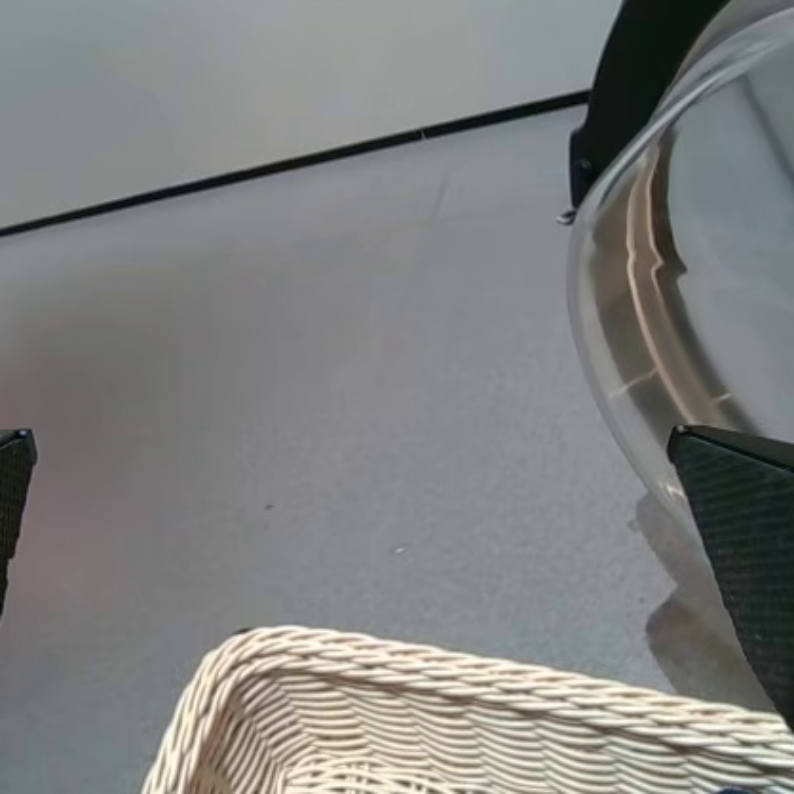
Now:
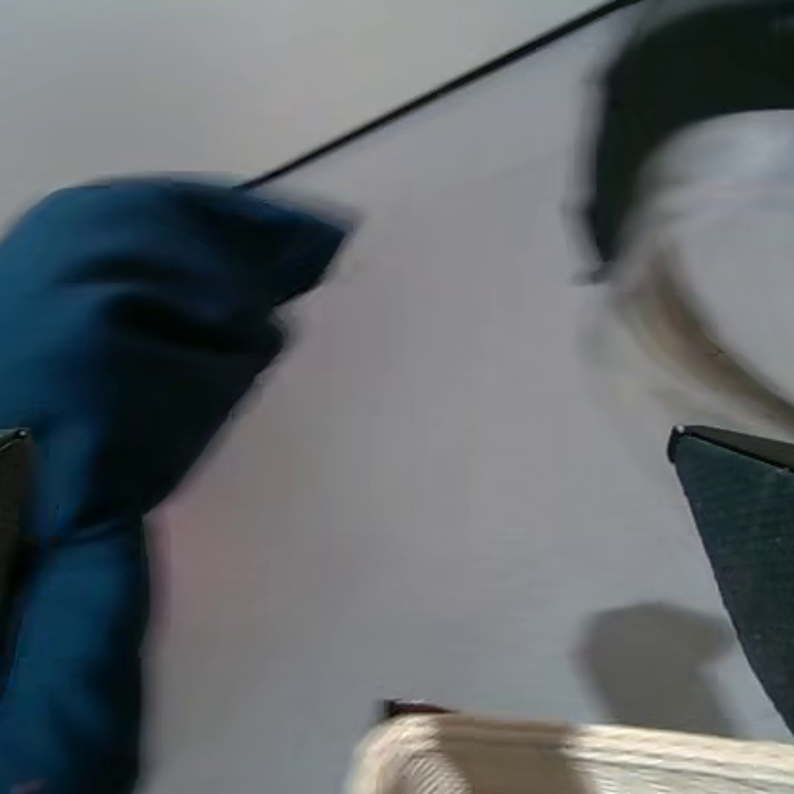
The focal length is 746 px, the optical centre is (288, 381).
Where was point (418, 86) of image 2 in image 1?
[399, 124]
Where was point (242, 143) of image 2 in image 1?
[213, 137]
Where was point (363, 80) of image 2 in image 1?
[347, 104]
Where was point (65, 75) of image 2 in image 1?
[50, 19]
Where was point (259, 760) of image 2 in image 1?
[70, 747]
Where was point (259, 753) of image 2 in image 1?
[73, 739]
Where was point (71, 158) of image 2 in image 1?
[34, 108]
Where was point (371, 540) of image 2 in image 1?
[253, 533]
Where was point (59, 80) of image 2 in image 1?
[42, 24]
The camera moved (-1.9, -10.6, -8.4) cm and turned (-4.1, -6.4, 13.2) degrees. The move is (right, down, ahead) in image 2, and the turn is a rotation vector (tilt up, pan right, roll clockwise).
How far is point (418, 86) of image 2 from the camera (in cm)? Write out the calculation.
Match in image 1: (399, 124)
Lens distortion: small
Without the rotation = (399, 124) rotated by (4.1, 6.4, -13.2) degrees = (418, 28)
Shift in y = 28 - 86 = -58 px
Pixels from centre = 28 - 381 = -353 px
Depth = (focal length * move down - pixels from centre * move ahead) / shift = (746 * (-10.6) - (-353) * (-8.4)) / (-58) = (-7907.6 - 2965.2) / (-58) = -10872.8 / (-58) = 187.5 cm
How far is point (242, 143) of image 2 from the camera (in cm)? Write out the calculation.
Match in image 1: (213, 137)
Lens distortion: small
Without the rotation = (213, 137) rotated by (4.1, 6.4, -13.2) degrees = (234, 94)
Shift in y = 94 - 143 = -49 px
Pixels from centre = 94 - 381 = -287 px
Depth = (focal length * move down - pixels from centre * move ahead) / shift = (746 * (-10.6) - (-287) * (-8.4)) / (-49) = (-7907.6 - 2410.8) / (-49) = -10318.4 / (-49) = 210.6 cm
